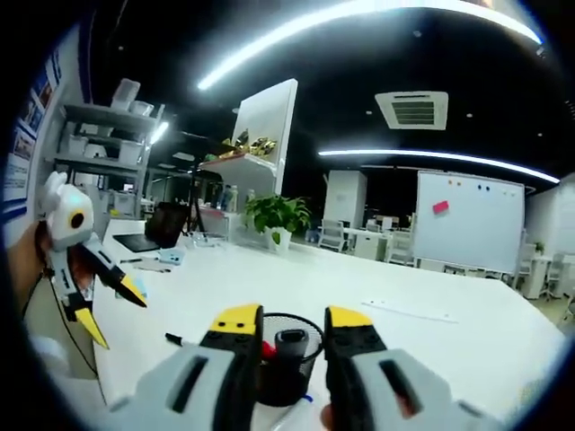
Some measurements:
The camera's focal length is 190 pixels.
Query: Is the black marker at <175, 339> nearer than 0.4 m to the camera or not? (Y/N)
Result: Y.
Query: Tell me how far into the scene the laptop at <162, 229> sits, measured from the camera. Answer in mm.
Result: Roughly 756 mm.
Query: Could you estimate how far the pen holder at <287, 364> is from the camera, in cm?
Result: 12.2 cm from the camera.
